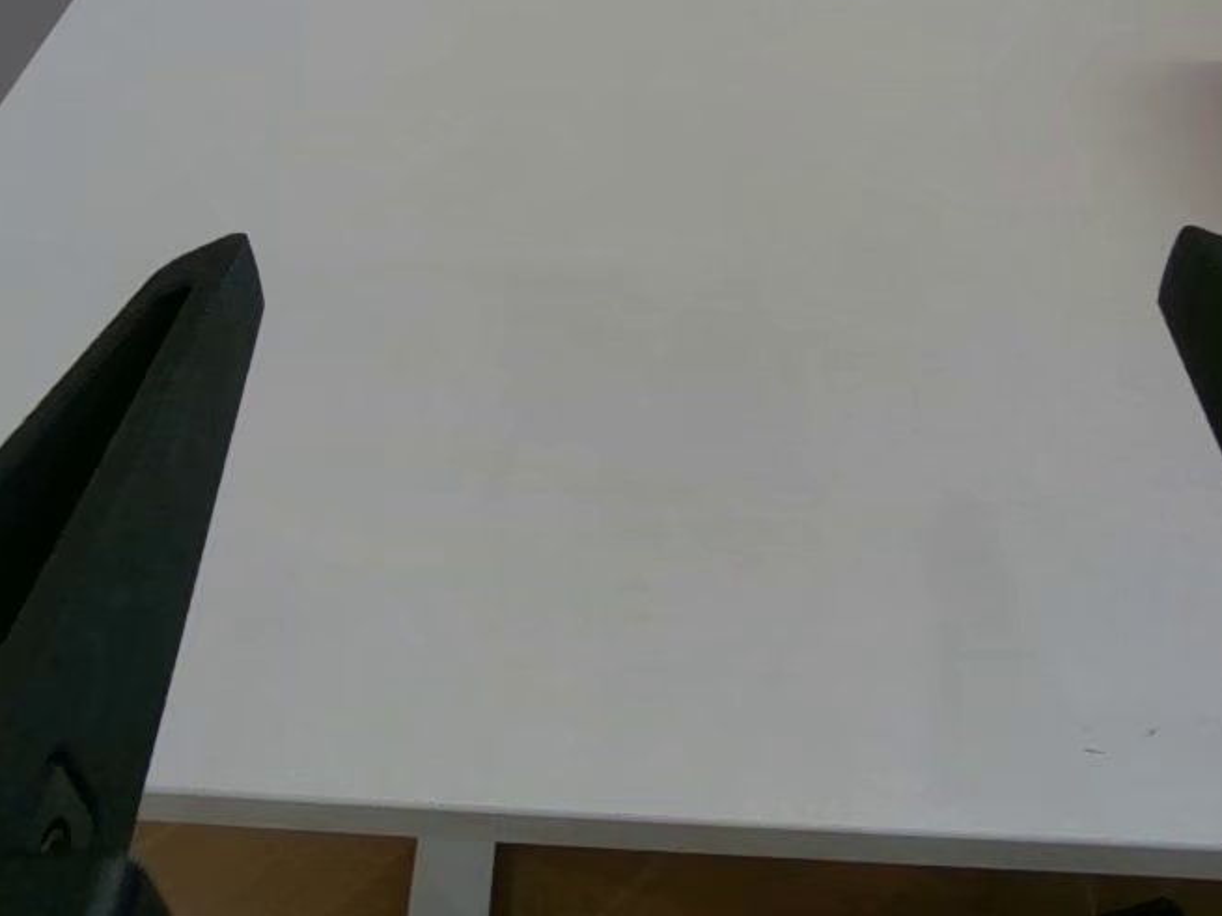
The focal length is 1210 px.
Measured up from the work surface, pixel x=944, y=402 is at 0 millimeters.
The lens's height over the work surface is 270 millimeters.
